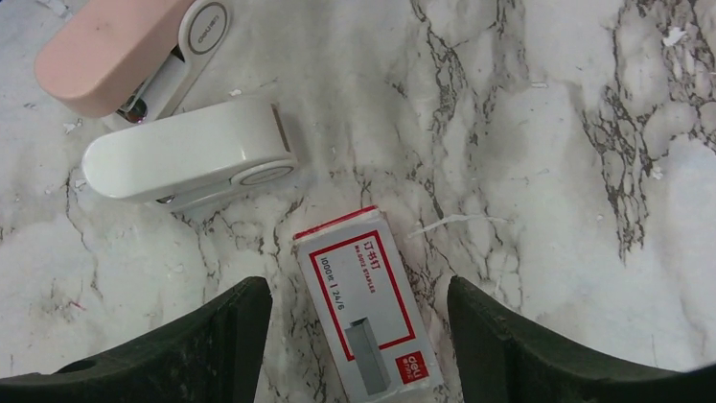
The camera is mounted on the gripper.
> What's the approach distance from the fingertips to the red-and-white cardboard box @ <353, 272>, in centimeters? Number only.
0.7
